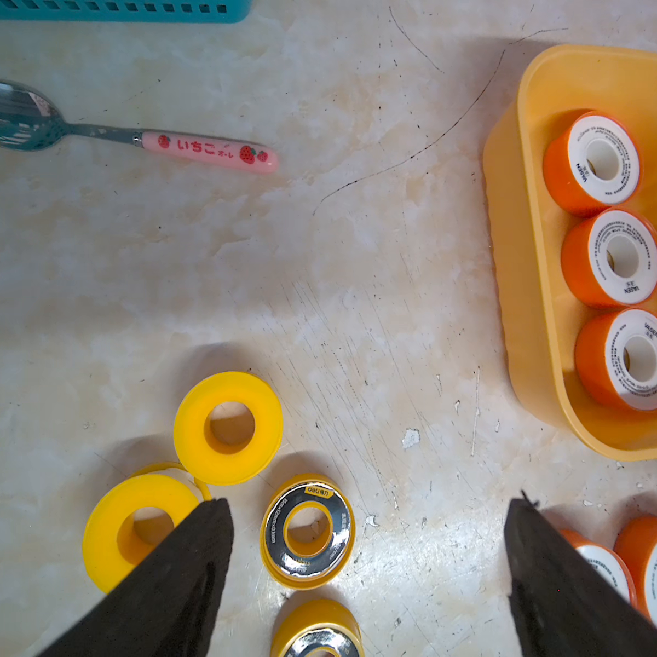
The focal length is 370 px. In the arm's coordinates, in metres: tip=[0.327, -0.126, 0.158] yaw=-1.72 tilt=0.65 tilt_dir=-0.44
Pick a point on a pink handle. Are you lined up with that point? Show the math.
Pink handle: at (208, 148)
Going straight down, the gripper lands at: (311, 438)
Gap right in the image ~ -0.068 m
Gap up in the image ~ 0.168 m
Image right, in the arm's axes = (cos(yaw), sin(yaw)) = (cos(-1.72), sin(-1.72)) = (-0.149, -0.989)
Image up, in the arm's axes = (-sin(yaw), cos(yaw)) = (0.989, -0.149)
Move = gap right * image right + gap up * image up = -0.068 * (-0.149, -0.989) + 0.168 * (0.989, -0.149) = (0.176, 0.042) m
Goal = tip + move = (0.327, -0.126) + (0.176, 0.042) = (0.503, -0.084) m
Length of the move = sqrt(0.176**2 + 0.042**2) = 0.181 m
Lined up (within 0.02 m)? 0.181 >= 0.02, so no
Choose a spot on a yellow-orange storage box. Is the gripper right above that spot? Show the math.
Yellow-orange storage box: at (530, 272)
Going straight down, the gripper lands at: (311, 438)
Gap right in the image ~ 0.125 m
Gap up in the image ~ 0.094 m
Image right, in the arm's axes = (cos(yaw), sin(yaw)) = (cos(-1.72), sin(-1.72)) = (-0.149, -0.989)
Image up, in the arm's axes = (-sin(yaw), cos(yaw)) = (0.989, -0.149)
Move = gap right * image right + gap up * image up = 0.125 * (-0.149, -0.989) + 0.094 * (0.989, -0.149) = (0.074, -0.138) m
Goal = tip + move = (0.327, -0.126) + (0.074, -0.138) = (0.401, -0.264) m
Length of the move = sqrt(0.074**2 + (-0.138)**2) = 0.157 m
Lined up (within 0.02 m)? 0.157 >= 0.02, so no
